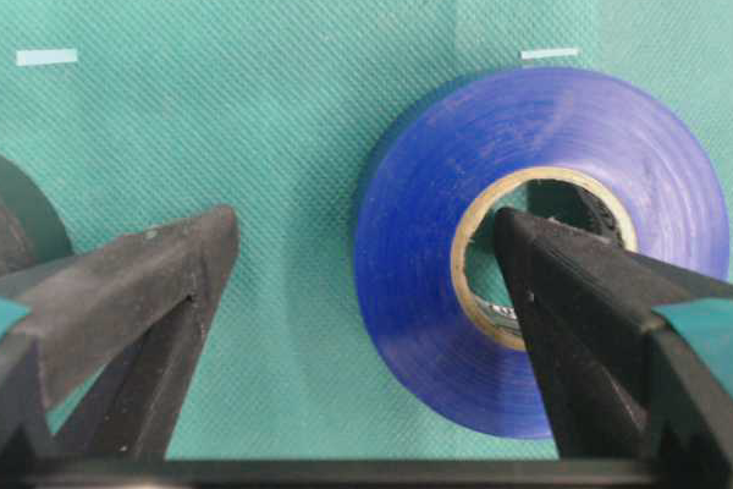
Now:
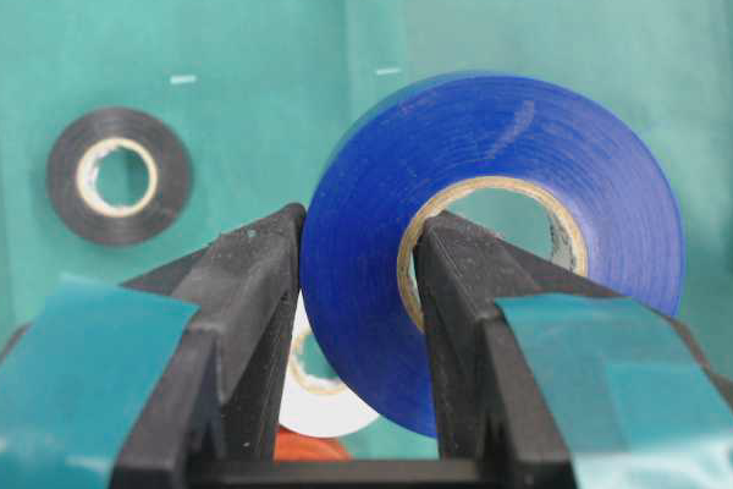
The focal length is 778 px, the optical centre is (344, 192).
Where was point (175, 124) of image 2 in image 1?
[32, 162]
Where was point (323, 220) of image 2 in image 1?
moved
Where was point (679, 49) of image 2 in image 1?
out of view
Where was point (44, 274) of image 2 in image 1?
out of view
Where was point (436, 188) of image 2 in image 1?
moved
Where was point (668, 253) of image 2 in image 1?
moved
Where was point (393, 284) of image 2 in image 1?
moved
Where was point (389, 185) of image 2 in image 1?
moved
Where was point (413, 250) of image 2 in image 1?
moved
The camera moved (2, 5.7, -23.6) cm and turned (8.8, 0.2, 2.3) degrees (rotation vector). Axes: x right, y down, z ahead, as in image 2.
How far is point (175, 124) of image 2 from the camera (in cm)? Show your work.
Same point in image 1: (32, 162)
Lens distortion: small
With the camera's turn undone = (32, 162) rotated by (-8.8, -0.2, -2.3) degrees = (28, 295)
Parallax in y = 295 - 124 = 171 px
Pixels from centre = 295 - 192 = 103 px
Depth = (focal length × move down - pixels from centre × move ahead) / parallax = (778 × 5.7 - 103 × (-23.6)) / 171 = (4434.6 - (-2430.8)) / 171 = 6865.4 / 171 = 40.1 cm
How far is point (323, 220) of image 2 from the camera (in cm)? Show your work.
Same point in image 1: it moved, so can't triangulate
Depth ≈ 14.5 cm
